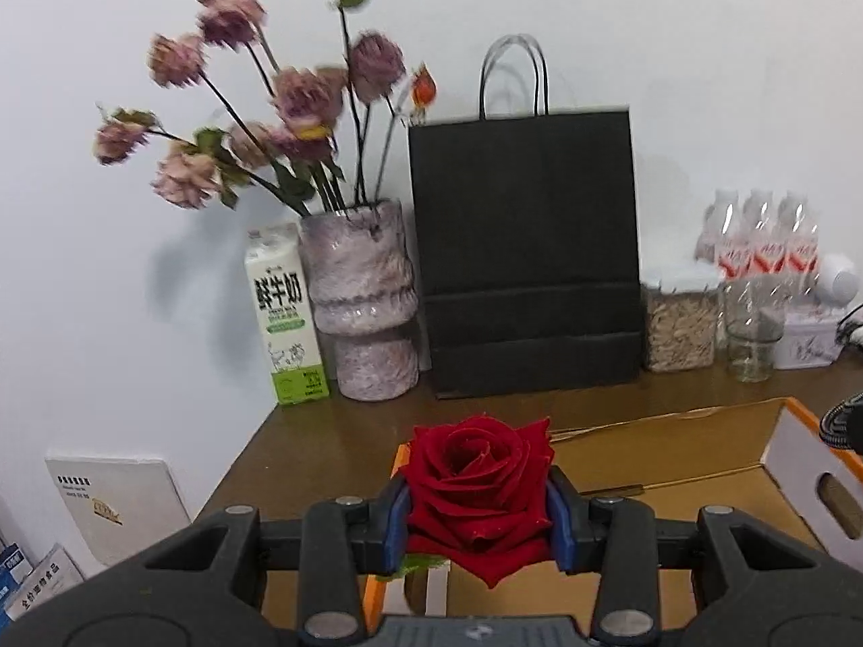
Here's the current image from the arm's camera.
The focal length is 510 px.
Prompt: Does the black paper bag surpass 60 cm in width? (Y/N)
Response: N

Prompt: distance from the jar seen at [679, 320] to the open orange cardboard box seen at [848, 494]? Round it.
Response: 34 cm

Prompt: Which object, the open orange cardboard box or the milk carton, has more distance to the camera?
Response: The milk carton

Prompt: Depth of the jar from the viewer? Round it.
Response: 60 cm

